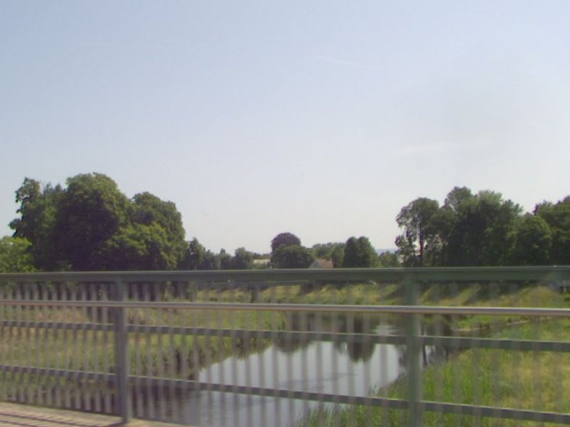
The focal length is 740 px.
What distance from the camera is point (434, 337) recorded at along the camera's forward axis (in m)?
5.24

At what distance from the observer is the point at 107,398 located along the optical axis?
626 centimetres

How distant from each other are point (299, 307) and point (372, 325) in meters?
0.53

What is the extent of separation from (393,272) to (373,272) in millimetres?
137

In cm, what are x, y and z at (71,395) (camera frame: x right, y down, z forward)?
(-193, 159, 647)

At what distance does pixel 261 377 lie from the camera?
5.56 meters

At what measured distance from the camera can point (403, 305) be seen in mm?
5274

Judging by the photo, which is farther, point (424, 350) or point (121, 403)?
point (121, 403)

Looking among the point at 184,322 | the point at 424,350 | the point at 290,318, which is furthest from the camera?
the point at 184,322

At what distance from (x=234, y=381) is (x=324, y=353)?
771mm

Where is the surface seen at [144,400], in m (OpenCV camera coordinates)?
(-1.20, 1.54, 6.20)

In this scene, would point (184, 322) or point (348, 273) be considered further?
point (184, 322)

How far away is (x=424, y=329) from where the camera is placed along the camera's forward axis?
522 cm

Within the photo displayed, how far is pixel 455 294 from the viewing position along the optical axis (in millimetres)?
5035

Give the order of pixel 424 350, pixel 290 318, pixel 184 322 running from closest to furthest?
1. pixel 424 350
2. pixel 290 318
3. pixel 184 322

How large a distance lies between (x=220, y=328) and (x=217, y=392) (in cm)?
50

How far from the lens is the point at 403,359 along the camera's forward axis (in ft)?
17.2

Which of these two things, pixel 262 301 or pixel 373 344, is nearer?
pixel 373 344

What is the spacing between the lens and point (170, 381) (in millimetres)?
6057

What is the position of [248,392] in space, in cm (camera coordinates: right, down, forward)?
(-28, 133, 573)

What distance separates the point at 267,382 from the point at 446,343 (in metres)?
1.35

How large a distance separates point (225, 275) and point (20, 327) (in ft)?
7.48

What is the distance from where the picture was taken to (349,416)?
29.8m
